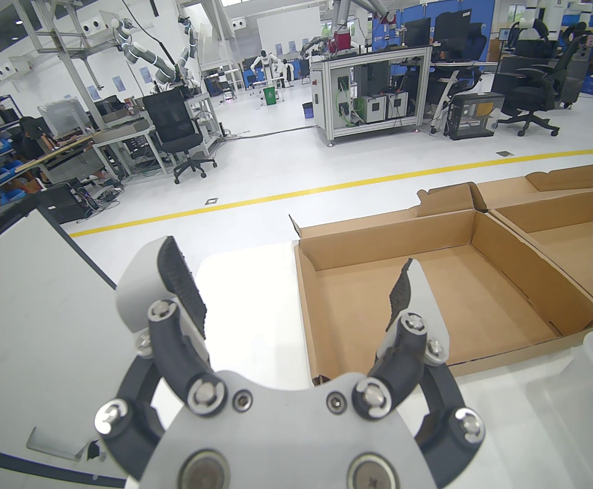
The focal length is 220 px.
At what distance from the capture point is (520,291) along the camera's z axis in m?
0.30

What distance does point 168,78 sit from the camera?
9.722ft

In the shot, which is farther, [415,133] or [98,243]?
[415,133]

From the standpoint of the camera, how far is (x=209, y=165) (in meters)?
3.27

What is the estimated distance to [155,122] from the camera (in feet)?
8.98

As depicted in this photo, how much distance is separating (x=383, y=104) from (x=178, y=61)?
343.2 centimetres

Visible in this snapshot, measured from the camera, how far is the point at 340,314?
33.1cm

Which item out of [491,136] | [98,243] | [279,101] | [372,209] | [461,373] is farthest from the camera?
[279,101]

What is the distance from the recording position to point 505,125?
8.882ft

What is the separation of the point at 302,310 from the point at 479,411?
8.45 inches

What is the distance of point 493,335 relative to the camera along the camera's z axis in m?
0.27

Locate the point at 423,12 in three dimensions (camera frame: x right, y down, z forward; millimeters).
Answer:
(1747, -3039, 2552)

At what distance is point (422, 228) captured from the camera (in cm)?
38.0

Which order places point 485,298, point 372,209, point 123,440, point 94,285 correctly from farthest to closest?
point 372,209
point 94,285
point 485,298
point 123,440

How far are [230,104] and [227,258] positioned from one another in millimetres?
6887

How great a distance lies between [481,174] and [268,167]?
7.286ft

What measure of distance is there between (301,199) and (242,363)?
189.0cm

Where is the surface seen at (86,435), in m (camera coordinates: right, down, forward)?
(-0.366, 0.342, 0.357)

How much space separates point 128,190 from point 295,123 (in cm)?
298.6

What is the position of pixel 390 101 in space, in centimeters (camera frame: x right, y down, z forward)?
(130.3, -186.2, 273.4)

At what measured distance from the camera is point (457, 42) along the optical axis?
2274mm

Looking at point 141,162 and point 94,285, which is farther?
point 141,162
